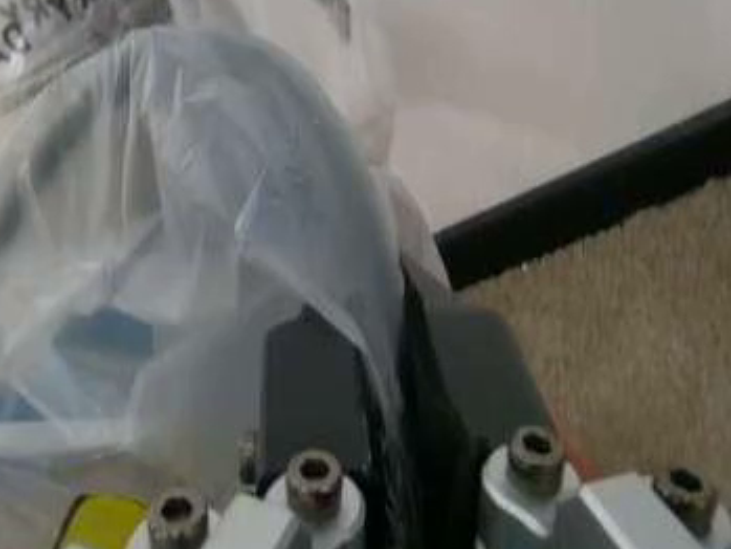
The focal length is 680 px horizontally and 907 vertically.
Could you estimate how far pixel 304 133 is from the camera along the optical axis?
0.409ft

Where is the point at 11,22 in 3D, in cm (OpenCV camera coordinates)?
(-19.7, -10.6, 36.3)

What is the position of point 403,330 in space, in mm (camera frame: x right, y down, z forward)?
(6, 7, 117)

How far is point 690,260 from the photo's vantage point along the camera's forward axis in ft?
1.660

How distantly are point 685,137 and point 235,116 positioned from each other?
0.451 metres

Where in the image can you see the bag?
(158, 206)

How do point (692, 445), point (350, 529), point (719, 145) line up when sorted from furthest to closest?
point (719, 145)
point (692, 445)
point (350, 529)

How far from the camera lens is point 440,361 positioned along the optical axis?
10.1 centimetres

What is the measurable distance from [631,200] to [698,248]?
52 millimetres

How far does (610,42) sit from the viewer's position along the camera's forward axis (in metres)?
0.470

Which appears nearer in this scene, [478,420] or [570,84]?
[478,420]

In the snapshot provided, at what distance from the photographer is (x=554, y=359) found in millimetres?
513

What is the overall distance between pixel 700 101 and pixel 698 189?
53 mm

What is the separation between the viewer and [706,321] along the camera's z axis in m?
0.481

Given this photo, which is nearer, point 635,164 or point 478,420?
point 478,420

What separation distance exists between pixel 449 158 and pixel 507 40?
7.7cm

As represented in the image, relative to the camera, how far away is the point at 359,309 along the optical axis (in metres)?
0.114

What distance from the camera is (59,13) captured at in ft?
1.212
